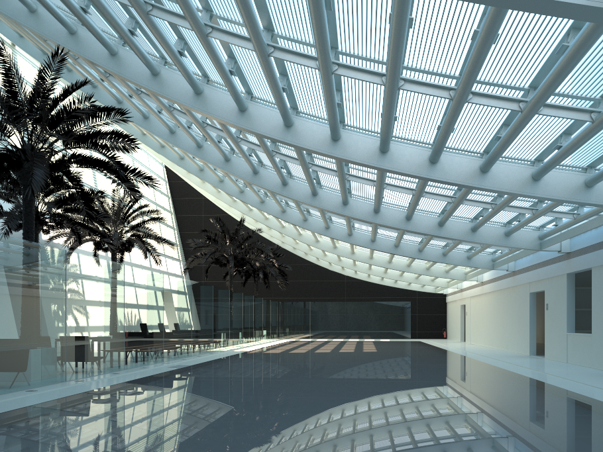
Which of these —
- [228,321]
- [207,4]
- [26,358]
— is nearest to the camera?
[207,4]

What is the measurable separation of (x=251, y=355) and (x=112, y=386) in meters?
10.8

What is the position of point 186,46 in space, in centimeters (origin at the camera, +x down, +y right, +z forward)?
(-305, -198, 1069)

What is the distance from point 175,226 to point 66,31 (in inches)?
1236

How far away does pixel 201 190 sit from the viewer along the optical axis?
37139mm

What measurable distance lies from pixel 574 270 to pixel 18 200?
1712cm

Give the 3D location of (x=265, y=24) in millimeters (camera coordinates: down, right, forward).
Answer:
(-2772, -499, 8655)

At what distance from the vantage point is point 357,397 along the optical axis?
9.17 m

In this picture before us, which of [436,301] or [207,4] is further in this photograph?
[436,301]

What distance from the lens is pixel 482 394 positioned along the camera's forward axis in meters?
9.47

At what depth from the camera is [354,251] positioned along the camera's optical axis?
28836 mm

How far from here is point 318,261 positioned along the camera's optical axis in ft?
137

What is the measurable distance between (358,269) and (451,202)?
19.9 meters

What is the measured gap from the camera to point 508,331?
76.4 feet

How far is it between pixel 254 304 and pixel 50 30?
67.6ft

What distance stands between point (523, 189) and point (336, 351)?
47.2ft

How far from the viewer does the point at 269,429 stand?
6.36 meters

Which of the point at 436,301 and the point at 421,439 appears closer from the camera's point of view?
the point at 421,439

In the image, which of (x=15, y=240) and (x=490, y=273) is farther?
(x=490, y=273)

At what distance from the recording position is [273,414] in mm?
7439

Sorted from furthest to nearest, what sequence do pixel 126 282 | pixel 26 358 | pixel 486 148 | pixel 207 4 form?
pixel 126 282
pixel 486 148
pixel 26 358
pixel 207 4

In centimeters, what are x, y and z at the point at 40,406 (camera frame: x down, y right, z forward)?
(264, -387, 829)

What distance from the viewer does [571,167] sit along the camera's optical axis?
435 inches
